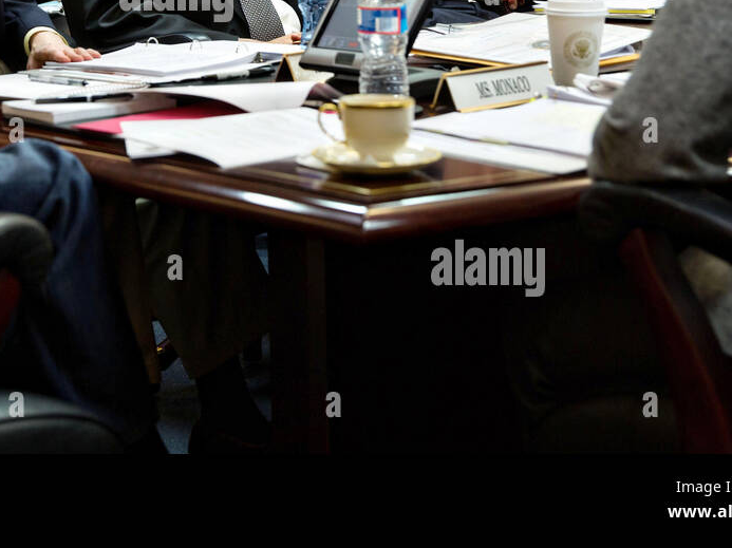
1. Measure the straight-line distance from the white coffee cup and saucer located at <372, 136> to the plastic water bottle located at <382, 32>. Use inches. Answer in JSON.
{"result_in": 14.8}
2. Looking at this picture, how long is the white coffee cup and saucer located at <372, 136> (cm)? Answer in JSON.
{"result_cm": 16.7}
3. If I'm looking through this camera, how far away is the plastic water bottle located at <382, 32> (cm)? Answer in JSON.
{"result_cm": 255.7}
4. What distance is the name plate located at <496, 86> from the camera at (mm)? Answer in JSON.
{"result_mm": 2595}
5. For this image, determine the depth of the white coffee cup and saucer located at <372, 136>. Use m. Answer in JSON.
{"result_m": 2.205}
